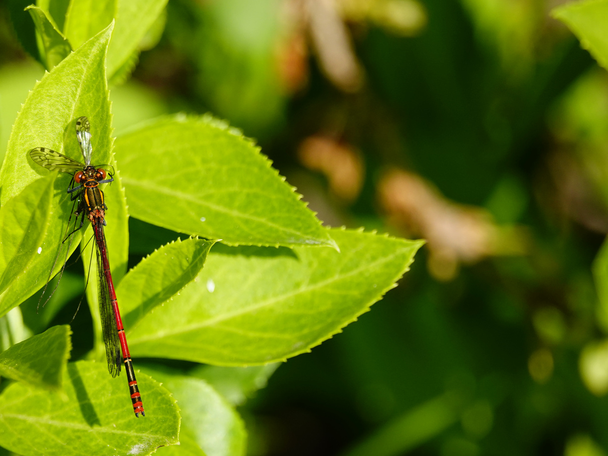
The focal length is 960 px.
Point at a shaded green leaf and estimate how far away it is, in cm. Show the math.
Position in the image: (272, 300)
Opposite edges: (131, 346), (420, 244)
Size in the image = √((420 - 131)² + (346 - 244)²) = 306 px
Physical size ≈ 4.7 cm
Distance = focal length · physical size / size in the image = 960 · 4.7 / 306 = 14.7 cm
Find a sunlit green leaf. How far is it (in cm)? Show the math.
Position in the image: (56, 134)
Opposite edges: (17, 302), (110, 27)
Size in the image = √((110 - 17)² + (302 - 27)²) = 290 px
Physical size ≈ 3.8 cm
Distance = focal length · physical size / size in the image = 960 · 3.8 / 290 = 12.6 cm
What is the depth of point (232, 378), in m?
0.17
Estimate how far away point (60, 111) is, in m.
0.12
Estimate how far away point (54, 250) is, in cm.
12.6
